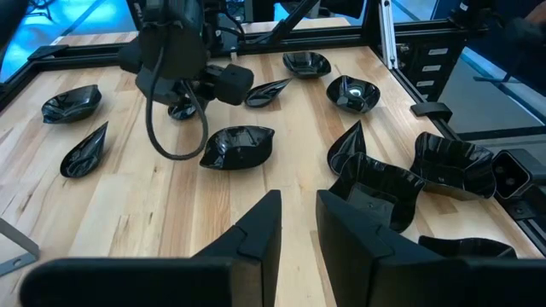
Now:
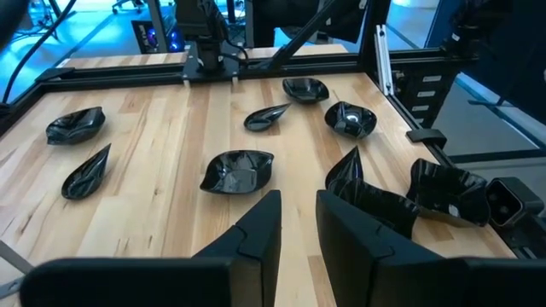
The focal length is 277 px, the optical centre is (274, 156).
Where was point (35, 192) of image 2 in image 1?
[34, 171]
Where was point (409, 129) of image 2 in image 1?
[413, 103]
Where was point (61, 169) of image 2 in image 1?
[59, 147]
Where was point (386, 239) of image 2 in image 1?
on the gripper
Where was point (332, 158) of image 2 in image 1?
[334, 132]
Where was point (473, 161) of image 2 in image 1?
[478, 139]
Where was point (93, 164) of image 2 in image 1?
[91, 142]
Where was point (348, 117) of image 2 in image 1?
[351, 91]
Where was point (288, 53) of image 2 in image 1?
[288, 27]
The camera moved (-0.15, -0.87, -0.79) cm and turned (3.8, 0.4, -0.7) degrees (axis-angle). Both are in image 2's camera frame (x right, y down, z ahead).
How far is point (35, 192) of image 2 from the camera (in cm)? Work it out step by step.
Match in image 1: (34, 171)
Lens distortion: small
Without the rotation = (34, 171) rotated by (-3.8, -0.4, 0.7) degrees = (29, 187)
Disparity in x = 29 - 35 = -6 px, too small to triangulate
Estimated depth ~ 38.4 cm
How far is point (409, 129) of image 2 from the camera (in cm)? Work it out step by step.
Match in image 1: (413, 103)
Lens distortion: small
Without the rotation = (413, 103) rotated by (-3.8, -0.4, 0.7) degrees = (410, 124)
Disparity in y = 124 - 129 = -5 px, too small to triangulate
Estimated depth ~ 48.6 cm
